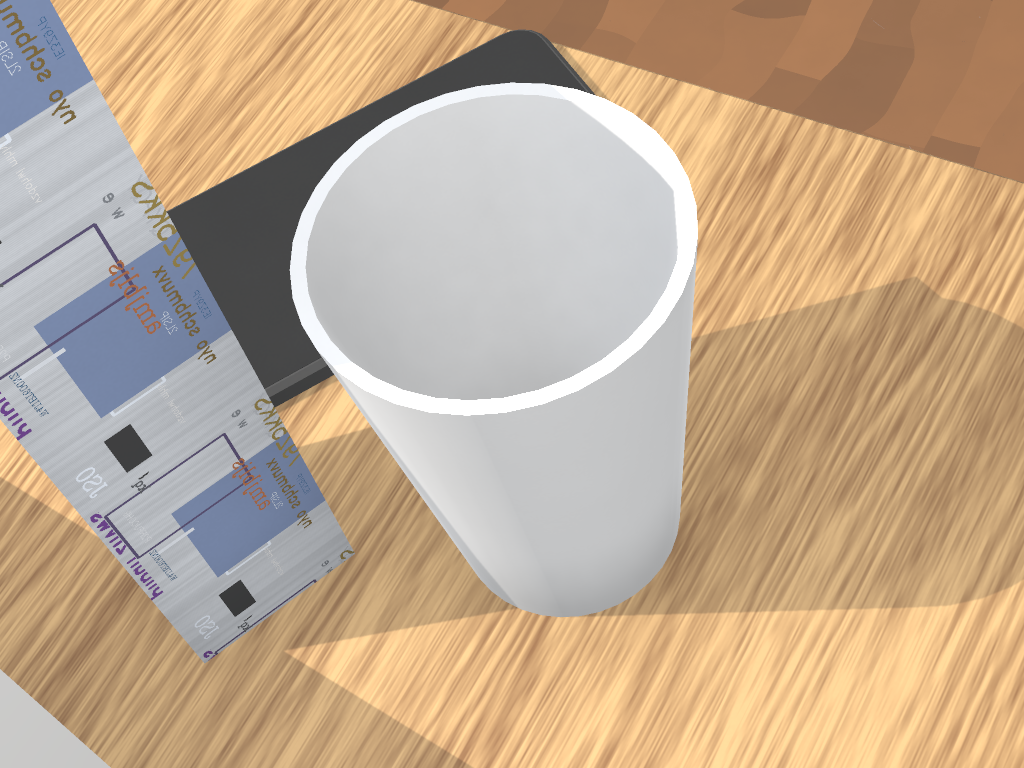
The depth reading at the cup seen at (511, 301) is 0.355 m.
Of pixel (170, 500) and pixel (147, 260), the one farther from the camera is pixel (170, 500).
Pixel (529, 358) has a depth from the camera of 0.371 m.
